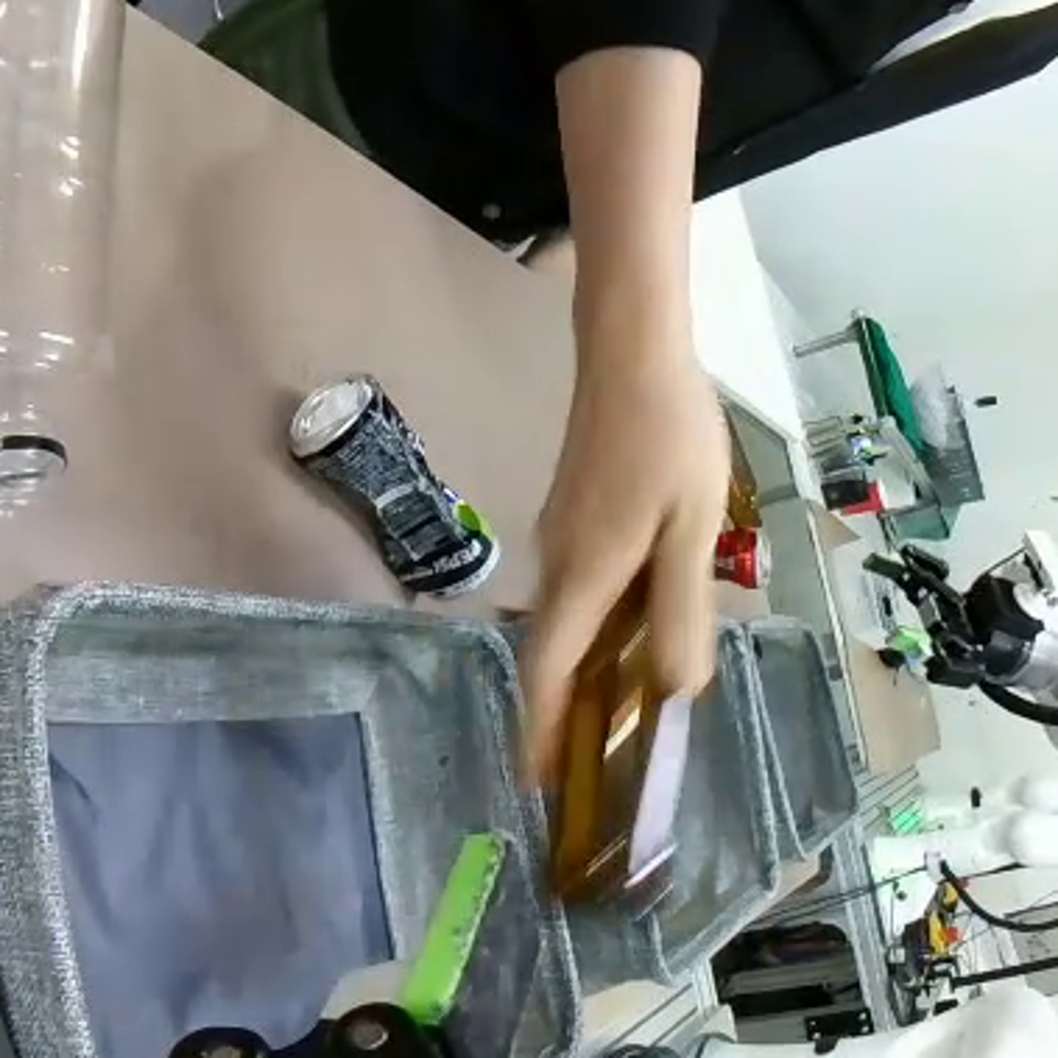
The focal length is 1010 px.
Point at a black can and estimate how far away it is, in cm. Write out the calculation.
Position in the image: (395, 478)
Edge pixels: (314, 393), (467, 592)
Apparent span = √((467 − 314)² + (592 − 393)²) = 251 px
Actual span ≈ 13.8 cm
Distance = focal length × actual span / apparent span = 1010 × 13.8 / 251 = 55.5 cm
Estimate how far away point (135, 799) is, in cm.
35.7
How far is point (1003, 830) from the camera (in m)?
1.990
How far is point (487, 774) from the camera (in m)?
0.497
